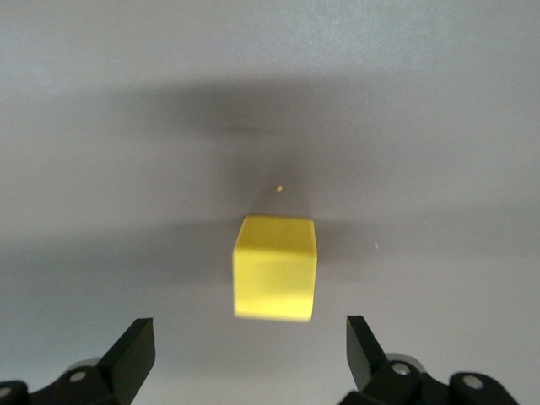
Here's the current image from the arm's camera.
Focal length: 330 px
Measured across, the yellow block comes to 4.6 cm.
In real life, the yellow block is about 6.8 cm long.
